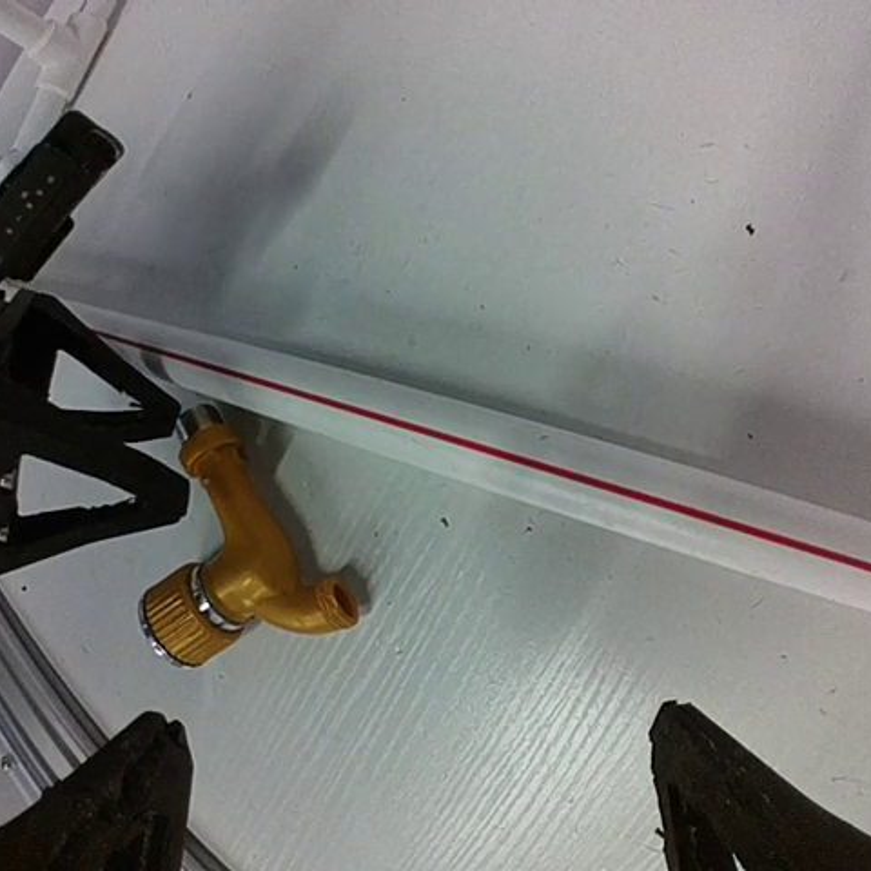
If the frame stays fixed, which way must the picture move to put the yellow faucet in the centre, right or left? Right
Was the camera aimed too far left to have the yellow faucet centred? No
